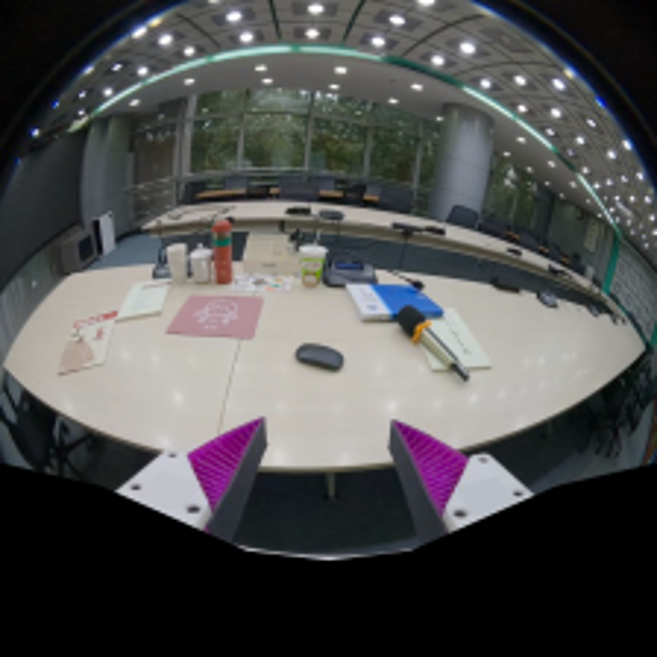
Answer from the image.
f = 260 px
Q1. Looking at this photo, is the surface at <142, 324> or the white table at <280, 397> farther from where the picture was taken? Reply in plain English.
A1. Between the white table at <280, 397> and the surface at <142, 324>, the one that lies farther from the camera is the surface at <142, 324>.

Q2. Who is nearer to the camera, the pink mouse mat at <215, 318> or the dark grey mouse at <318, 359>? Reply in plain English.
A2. For the pink mouse mat at <215, 318> versus the dark grey mouse at <318, 359>, closer to the camera is the dark grey mouse.

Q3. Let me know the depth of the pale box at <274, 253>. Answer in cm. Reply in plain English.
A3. Measured from the camera, the pale box at <274, 253> is 95.5 cm away.

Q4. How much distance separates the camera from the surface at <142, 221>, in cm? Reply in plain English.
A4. In this image, the depth of the surface at <142, 221> is roughly 433.6 cm.

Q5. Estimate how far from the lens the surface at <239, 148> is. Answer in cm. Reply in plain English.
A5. Measured from the camera, the surface at <239, 148> is 406.7 cm away.

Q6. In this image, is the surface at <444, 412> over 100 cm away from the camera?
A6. No.

